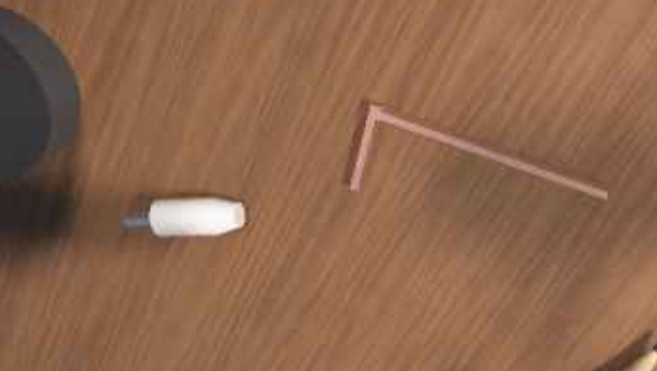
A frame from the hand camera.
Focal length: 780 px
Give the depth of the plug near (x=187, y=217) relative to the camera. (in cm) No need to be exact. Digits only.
24

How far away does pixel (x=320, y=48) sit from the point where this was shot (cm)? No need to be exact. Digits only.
22

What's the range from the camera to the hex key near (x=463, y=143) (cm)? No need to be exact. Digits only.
22

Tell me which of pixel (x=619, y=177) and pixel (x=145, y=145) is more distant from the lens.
pixel (x=145, y=145)

